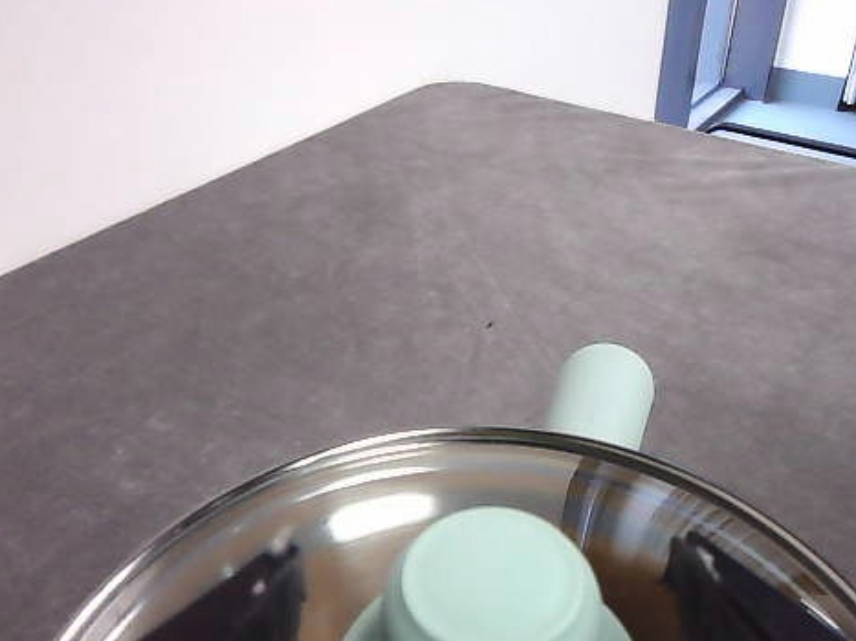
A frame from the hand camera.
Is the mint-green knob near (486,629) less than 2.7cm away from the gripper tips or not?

Yes

